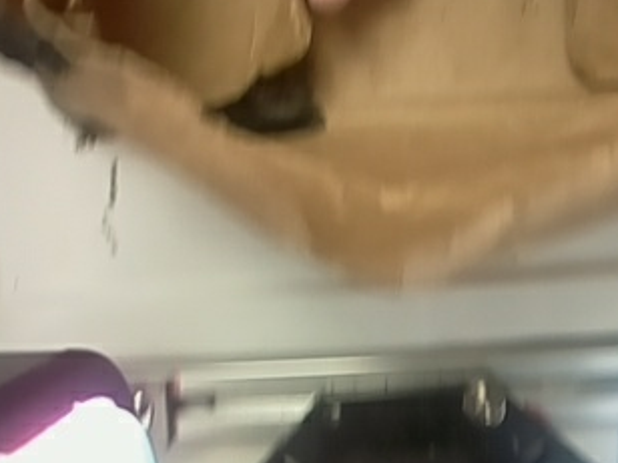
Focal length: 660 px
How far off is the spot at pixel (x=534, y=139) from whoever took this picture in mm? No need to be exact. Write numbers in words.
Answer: Two hundred forty-six millimetres.
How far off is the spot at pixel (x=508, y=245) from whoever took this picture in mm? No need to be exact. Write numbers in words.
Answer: One hundred forty millimetres.
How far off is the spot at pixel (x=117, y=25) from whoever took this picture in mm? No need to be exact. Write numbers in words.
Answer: Two hundred fifty-two millimetres.
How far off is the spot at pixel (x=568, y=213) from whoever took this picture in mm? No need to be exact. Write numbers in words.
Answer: One hundred thirty-eight millimetres.
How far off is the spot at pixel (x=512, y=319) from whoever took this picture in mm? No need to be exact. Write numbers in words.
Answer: Two hundred fifty-nine millimetres.
